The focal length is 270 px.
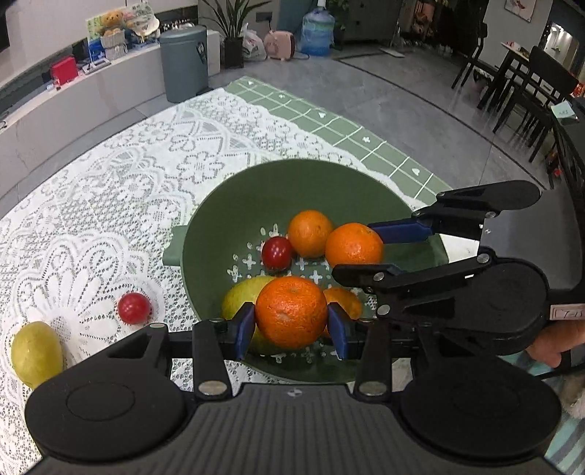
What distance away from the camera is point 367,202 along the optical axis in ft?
0.844

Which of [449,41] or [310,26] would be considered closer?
[310,26]

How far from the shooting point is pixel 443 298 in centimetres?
11.2

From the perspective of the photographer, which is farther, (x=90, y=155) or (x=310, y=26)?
(x=310, y=26)

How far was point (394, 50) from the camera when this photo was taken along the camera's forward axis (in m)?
2.470

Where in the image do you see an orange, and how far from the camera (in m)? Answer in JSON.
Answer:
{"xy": [291, 311], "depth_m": 0.134}

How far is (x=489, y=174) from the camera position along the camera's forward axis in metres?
1.203

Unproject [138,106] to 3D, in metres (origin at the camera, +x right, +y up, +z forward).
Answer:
(-0.864, 0.760, 1.191)

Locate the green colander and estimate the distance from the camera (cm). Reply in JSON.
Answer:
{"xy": [234, 205], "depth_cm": 23.8}

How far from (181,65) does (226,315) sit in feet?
4.486

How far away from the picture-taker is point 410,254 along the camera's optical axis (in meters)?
0.224

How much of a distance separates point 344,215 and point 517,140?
252.8 centimetres

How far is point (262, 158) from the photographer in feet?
1.190

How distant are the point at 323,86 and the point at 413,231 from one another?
162.4cm

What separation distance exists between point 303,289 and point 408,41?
4.492 m

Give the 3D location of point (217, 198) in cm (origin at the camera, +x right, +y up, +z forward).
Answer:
(-6.3, 3.7, 21.7)

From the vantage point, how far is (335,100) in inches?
54.27

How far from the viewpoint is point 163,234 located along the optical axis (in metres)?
0.279

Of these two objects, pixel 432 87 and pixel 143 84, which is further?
pixel 432 87
